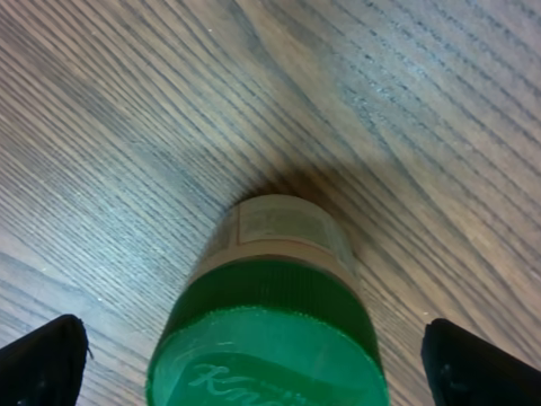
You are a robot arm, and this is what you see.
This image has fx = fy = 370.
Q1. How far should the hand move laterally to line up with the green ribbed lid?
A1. 3 mm to the right

